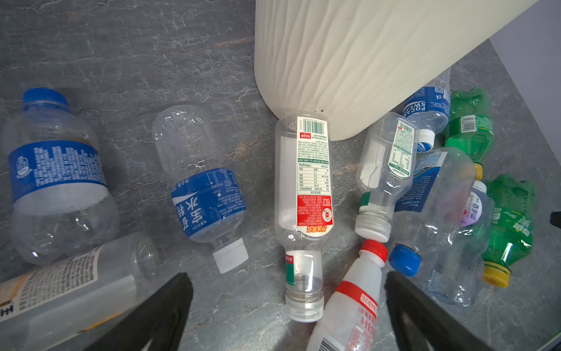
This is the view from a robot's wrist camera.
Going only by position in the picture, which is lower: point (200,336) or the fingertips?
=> point (200,336)
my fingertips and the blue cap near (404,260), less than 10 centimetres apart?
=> no
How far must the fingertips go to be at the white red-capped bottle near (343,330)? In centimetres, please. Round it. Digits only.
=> 15
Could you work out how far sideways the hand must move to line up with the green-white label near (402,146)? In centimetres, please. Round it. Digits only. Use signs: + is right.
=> 16
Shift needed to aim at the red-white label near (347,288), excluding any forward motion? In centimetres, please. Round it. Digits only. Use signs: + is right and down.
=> 7, 12
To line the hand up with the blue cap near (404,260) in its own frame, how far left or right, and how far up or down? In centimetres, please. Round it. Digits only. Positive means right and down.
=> 15, 11
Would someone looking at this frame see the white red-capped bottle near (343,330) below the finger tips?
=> yes
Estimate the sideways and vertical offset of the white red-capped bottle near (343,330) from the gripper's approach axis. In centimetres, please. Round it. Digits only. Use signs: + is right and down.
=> 6, 13
